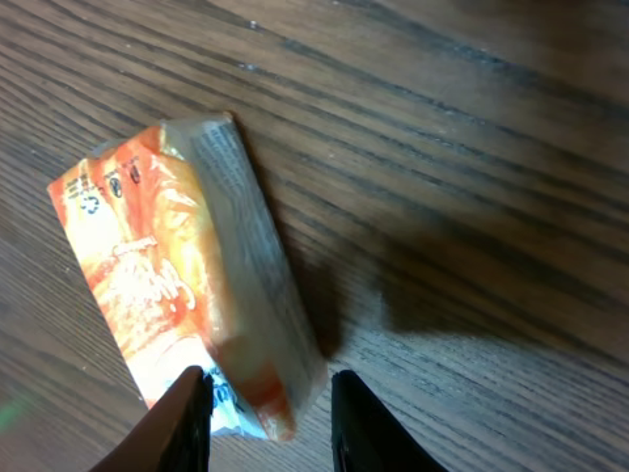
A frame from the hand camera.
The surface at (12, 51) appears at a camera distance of 12.7cm.
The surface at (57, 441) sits 22.1cm from the camera.
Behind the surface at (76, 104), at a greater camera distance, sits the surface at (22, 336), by 6.9cm.
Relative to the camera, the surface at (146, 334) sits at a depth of 10.3cm.
